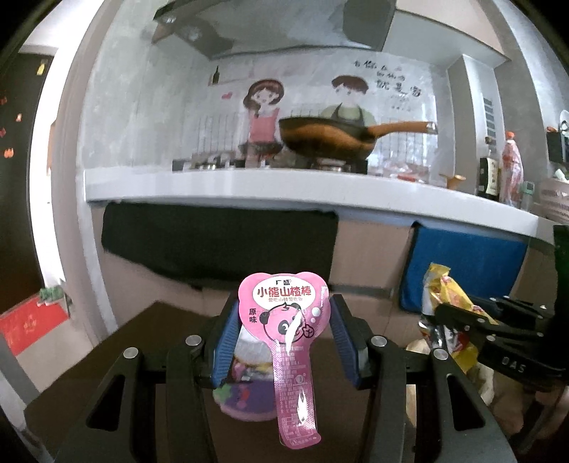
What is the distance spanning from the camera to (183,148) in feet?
3.315

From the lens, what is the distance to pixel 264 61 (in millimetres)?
810

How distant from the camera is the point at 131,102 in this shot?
595mm

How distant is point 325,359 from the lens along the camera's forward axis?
0.389 m

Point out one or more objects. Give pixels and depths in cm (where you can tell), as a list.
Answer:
- pink wrapper (284, 321): 10.4 cm
- clear cup (245, 388)

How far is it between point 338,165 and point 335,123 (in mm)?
139

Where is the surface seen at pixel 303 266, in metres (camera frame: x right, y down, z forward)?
(0.036, 0.048, 0.410)

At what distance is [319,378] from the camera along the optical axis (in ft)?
1.116

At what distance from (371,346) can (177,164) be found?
2.552ft

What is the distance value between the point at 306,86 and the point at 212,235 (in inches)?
32.74

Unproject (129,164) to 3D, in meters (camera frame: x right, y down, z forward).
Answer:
(-0.642, -0.316, 0.692)

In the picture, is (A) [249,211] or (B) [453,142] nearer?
(A) [249,211]

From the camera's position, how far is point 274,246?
1.348ft

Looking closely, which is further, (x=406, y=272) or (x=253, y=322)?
(x=406, y=272)

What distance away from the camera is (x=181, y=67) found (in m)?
0.797

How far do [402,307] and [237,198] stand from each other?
404 mm

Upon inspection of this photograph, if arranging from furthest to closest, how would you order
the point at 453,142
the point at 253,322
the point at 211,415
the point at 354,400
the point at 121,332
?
1. the point at 453,142
2. the point at 121,332
3. the point at 354,400
4. the point at 211,415
5. the point at 253,322

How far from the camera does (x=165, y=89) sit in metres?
0.757
